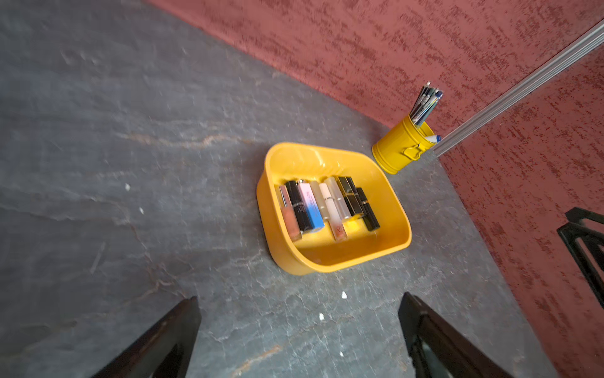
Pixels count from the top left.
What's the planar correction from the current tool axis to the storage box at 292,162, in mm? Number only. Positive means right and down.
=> -10, 24
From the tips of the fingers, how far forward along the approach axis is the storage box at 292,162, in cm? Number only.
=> 23.7
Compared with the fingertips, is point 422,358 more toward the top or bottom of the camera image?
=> bottom
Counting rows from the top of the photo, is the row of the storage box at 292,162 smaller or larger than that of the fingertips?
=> smaller
